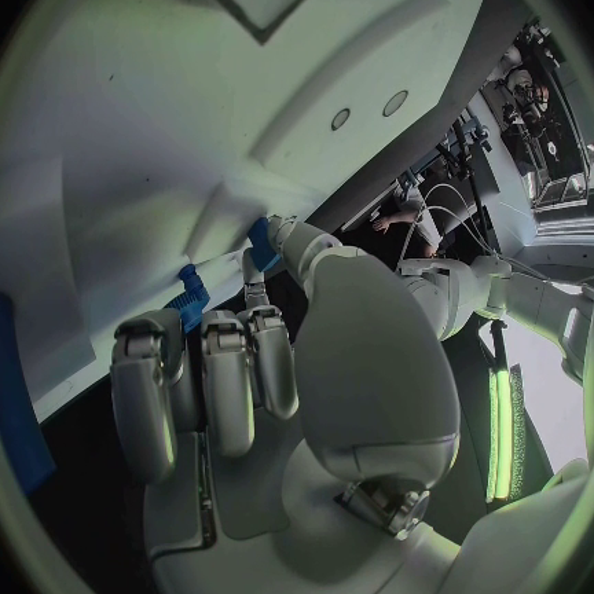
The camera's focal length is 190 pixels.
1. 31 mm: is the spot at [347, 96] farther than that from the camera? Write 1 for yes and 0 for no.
1
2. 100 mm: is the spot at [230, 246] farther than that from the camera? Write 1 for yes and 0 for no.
1
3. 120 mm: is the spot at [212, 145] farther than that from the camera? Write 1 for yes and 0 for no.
0
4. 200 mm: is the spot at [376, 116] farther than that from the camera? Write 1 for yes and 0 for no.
0
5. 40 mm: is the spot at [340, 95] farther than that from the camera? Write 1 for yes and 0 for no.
1
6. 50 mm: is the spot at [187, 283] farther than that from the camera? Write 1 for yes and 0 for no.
1
